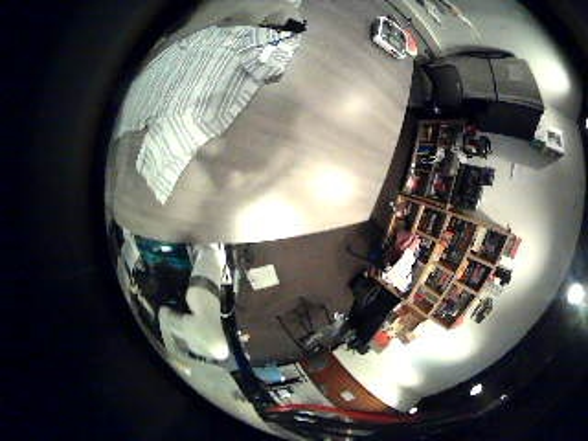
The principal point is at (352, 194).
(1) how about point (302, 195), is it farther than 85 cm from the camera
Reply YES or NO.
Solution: NO.
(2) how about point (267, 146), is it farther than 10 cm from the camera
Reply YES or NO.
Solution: YES.
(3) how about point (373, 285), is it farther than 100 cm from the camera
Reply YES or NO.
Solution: YES.
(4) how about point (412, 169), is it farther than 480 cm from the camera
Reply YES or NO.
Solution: NO.
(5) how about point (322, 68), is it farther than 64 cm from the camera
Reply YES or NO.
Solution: NO.
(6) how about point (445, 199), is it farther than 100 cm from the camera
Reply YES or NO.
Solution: YES.
